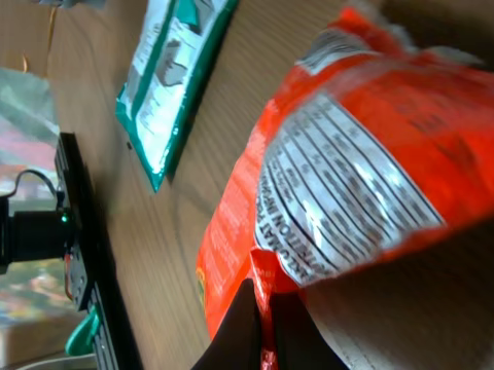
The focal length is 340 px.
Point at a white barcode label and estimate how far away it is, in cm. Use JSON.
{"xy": [342, 204], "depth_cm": 6.6}
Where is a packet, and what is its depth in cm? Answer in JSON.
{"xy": [184, 26], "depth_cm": 23.5}
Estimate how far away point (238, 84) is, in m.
0.212
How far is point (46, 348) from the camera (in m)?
1.295
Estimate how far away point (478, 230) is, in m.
0.110
